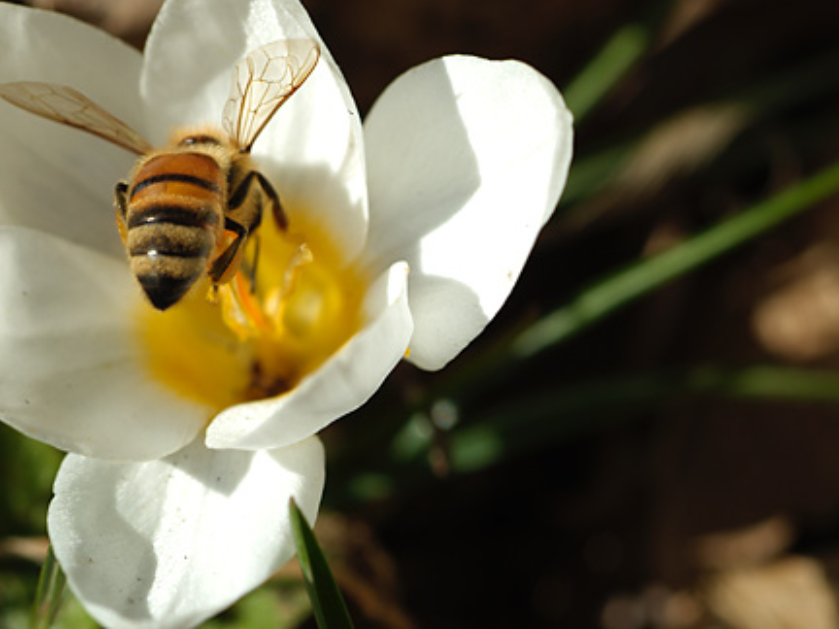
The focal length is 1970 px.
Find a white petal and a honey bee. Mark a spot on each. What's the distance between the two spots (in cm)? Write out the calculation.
White petal: pixel (463, 189), depth ≈ 9.3 cm
Honey bee: pixel (189, 171), depth ≈ 9.3 cm
Difference across the image ≈ 1.3 cm
Depth difference = 9.3 − 9.3 = 0.0 cm
Distance = √(difference across the image² + depth difference²) = √(1.3² + 0.0²) = 1.3 cm
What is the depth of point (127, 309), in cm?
10.0
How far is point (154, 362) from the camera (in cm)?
10.1
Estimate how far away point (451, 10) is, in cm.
13.2
